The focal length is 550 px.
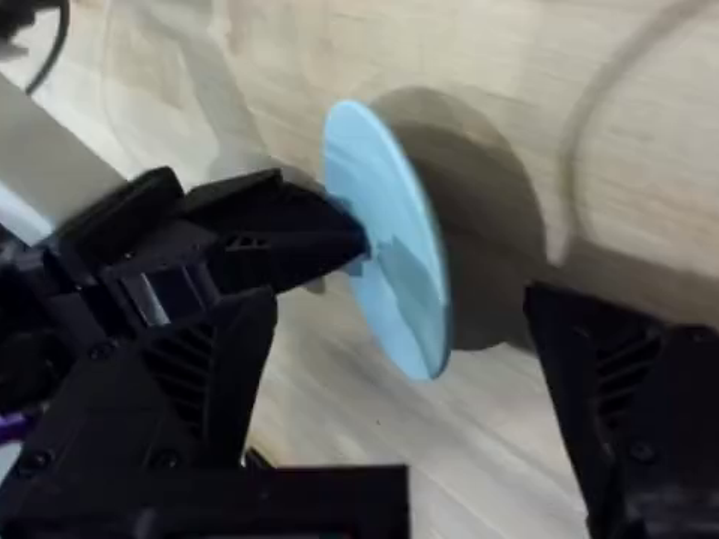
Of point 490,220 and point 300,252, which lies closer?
point 490,220

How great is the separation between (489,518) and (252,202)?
193 mm

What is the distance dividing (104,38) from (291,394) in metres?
0.286

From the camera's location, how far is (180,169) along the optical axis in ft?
1.267

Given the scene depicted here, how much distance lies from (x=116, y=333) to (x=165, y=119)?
0.188m

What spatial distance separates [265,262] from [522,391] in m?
0.118

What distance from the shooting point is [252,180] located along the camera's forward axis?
10.79 inches

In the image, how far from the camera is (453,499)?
0.284 meters

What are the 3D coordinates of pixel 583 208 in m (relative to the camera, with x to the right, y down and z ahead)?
(0.074, -0.020, 0.176)

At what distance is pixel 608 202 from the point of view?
0.169 metres

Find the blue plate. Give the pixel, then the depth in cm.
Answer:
(391, 256), 21.6 cm

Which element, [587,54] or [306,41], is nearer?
[587,54]

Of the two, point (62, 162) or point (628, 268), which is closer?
point (628, 268)

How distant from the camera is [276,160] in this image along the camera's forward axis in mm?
296

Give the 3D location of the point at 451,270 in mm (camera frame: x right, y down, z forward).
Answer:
(39, 0, 229)

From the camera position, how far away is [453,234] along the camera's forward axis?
0.222 m

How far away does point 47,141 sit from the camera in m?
0.263

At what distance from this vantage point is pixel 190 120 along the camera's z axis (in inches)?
13.82
